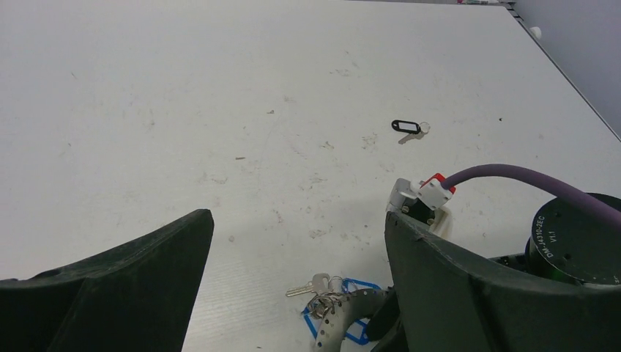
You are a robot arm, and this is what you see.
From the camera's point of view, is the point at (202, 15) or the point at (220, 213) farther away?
That would be the point at (202, 15).
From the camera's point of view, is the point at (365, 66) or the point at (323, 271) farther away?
That would be the point at (365, 66).
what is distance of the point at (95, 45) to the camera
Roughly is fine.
Approximately 46 centimeters.
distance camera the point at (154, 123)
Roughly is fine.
It's 42 centimeters away.
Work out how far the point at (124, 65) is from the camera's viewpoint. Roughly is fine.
The camera is 46 centimeters from the point at (124, 65).
